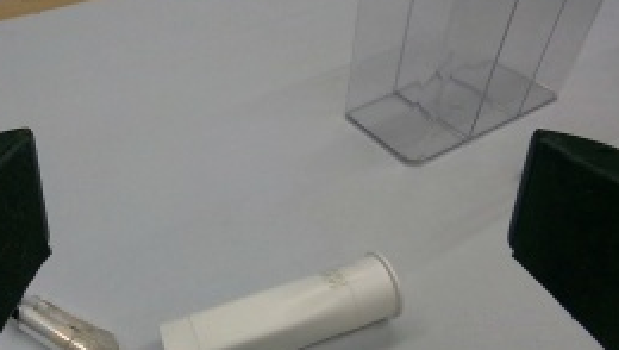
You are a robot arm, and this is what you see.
1. For this image, determine the depth of the point at column 329, row 234. No need to be exact.
10 in
2. What's the depth to the short white cylindrical tube located at column 279, row 320? No need to be exact.
7 in
3. What depth does the camera see the point at column 22, row 196 at? No need to be exact.
3 in
4. The point at column 367, row 246 closer than the point at column 1, row 182? Write 1 for yes and 0 for no.
0
5. Roughly how far is the point at column 474, row 134 from the short white cylindrical tube located at column 279, row 320 in the actual scene? No need to be exact.
7 in
6. What's the distance to the point at column 529, row 79 from the camera position? No need to be exact.
12 in
7. Can you tell how far the point at column 136, row 129 is from the camera? No need to be exact.
12 in
